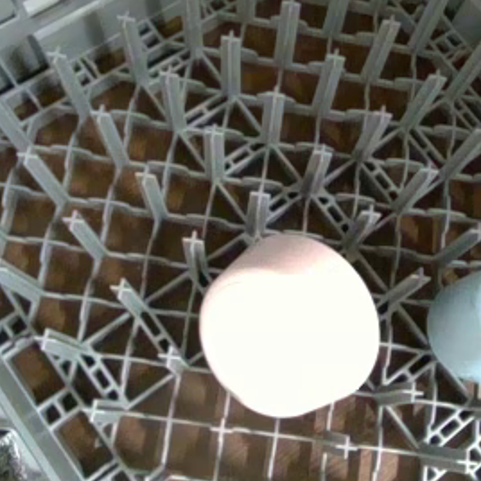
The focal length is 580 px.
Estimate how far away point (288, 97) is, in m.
0.50
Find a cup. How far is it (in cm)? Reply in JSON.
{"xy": [288, 327], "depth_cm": 35.3}
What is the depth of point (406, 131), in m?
0.50
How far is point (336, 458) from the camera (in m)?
0.43
